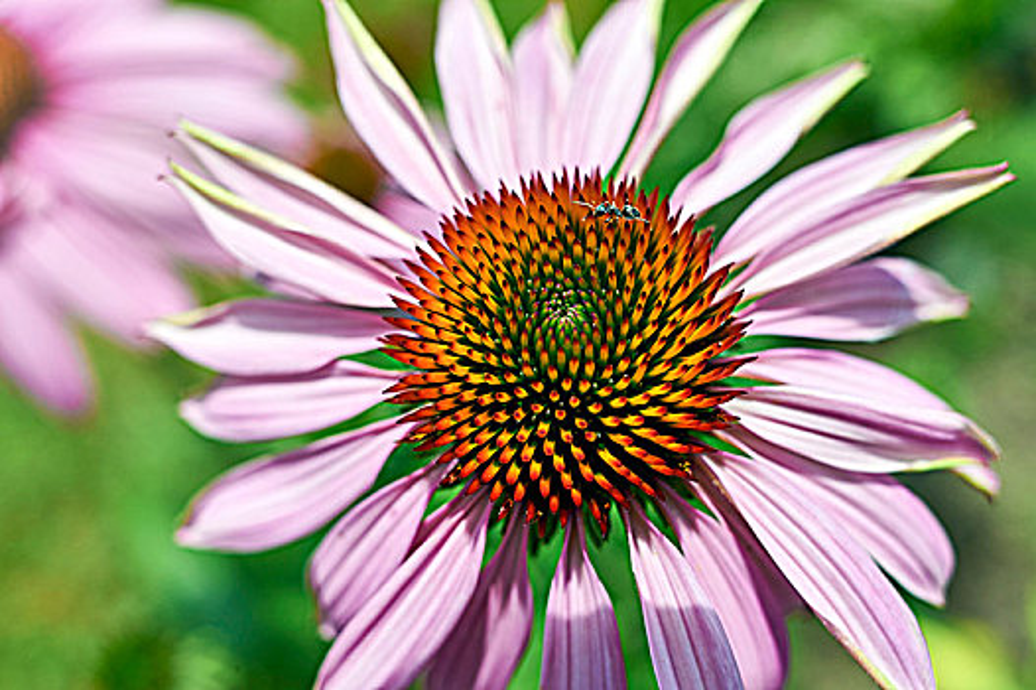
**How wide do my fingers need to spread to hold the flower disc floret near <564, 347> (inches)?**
1.3

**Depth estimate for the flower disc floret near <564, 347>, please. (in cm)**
14.2

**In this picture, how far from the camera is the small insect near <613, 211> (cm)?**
14.5

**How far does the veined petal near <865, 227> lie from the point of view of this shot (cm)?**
14.0

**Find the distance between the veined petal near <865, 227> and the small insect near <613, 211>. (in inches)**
0.9

